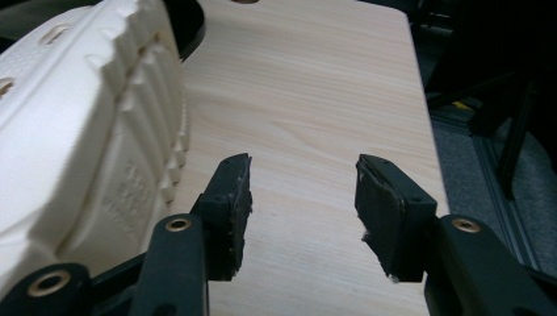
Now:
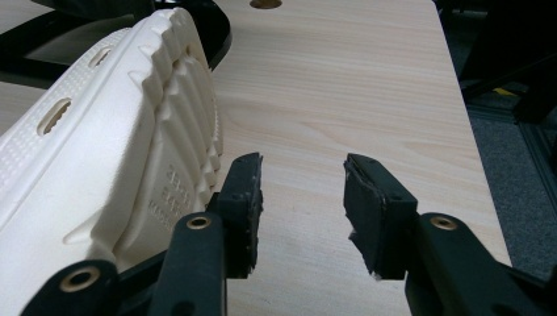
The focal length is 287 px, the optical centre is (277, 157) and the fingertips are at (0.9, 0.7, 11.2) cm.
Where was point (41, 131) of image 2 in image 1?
out of view
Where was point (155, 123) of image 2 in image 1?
[114, 113]
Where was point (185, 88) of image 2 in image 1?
[151, 78]
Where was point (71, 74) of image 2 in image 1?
[16, 51]
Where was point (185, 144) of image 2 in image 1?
[148, 137]
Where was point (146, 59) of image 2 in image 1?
[107, 43]
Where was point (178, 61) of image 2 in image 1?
[144, 48]
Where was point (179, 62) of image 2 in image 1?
[146, 50]
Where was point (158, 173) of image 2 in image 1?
[115, 167]
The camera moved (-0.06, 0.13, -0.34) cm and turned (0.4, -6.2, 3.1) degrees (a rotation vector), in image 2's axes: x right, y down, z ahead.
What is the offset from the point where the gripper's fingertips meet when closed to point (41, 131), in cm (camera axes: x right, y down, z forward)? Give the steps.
Same point in image 1: out of view, so can't triangulate
Depth by eye ≈ 10.6 cm
Right of the camera = (x - centre x) * depth / focal length = (41 - 277) * 10.6 / 287 = -8.7 cm
Down from the camera = (y - centre y) * depth / focal length = (131 - 157) * 10.6 / 287 = -1.0 cm
From the fingertips = (right, down, depth) - fingertips = (-8.7, -1.0, 10.6) - (0.9, 0.7, 11.2) = (-9.6, -1.7, -0.6) cm
Between the fingers? no
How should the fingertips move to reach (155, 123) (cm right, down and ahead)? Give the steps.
Same point in image 1: (114, 113)
Lens distortion: small
With the camera's turn undone = (114, 113) rotated by (-0.4, 6.2, -3.1) degrees = (151, 125)
Disparity in x = 151 - 155 = -4 px, too small to triangulate
Depth by eye ≈ 12.5 cm
Right of the camera = (x - centre x) * depth / focal length = (155 - 277) * 12.5 / 287 = -5.3 cm
Down from the camera = (y - centre y) * depth / focal length = (123 - 157) * 12.5 / 287 = -1.5 cm
From the fingertips = (right, down, depth) - fingertips = (-5.3, -1.5, 12.5) - (0.9, 0.7, 11.2) = (-6.2, -2.2, 1.3) cm
Between the fingers? no
